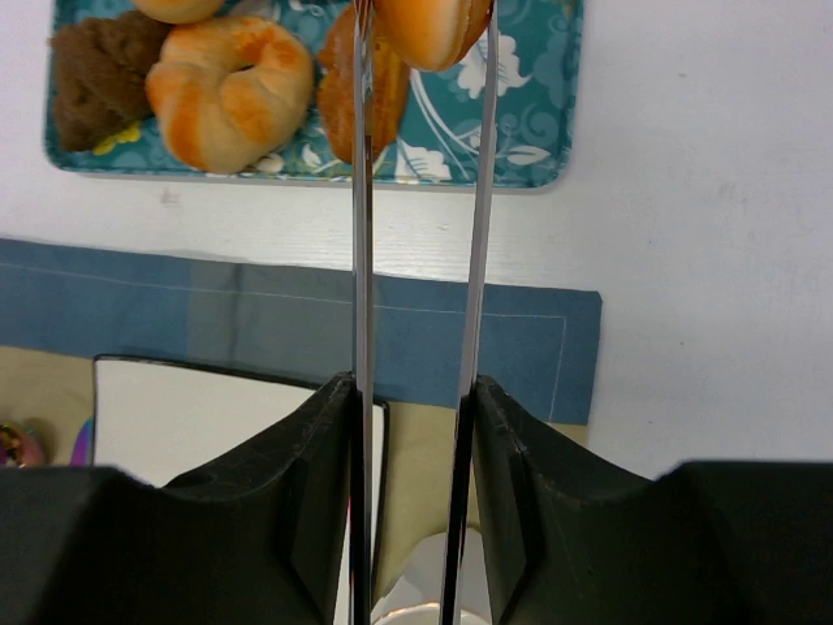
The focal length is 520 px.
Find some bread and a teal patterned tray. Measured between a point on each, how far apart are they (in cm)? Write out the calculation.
Bread: at (229, 83), depth ~ 31.4 cm
Teal patterned tray: at (435, 150), depth ~ 33.2 cm
Gap in the image plane ~ 13.2 cm
Depth gap = 33.2 - 31.4 = 1.8 cm
Total distance = sqrt(gap in the image plane**2 + depth gap**2) = sqrt(13.2**2 + 1.8**2) = 13.3 cm
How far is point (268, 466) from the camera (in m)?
0.079
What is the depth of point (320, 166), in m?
0.346
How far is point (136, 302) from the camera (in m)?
0.367
